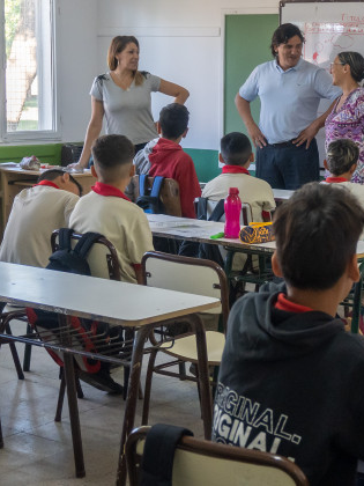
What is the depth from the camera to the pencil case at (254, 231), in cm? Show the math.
Edges: (239, 234), (274, 232)
Actual span parallel to the image plane ≈ 15.3 cm
Apparent span = √((274 - 239)² + (234 - 232)²) = 35 px
Focal length ≈ 880 px
Depth = focal length × actual span / apparent span = 880 × 15.3 / 35 = 384.7 cm
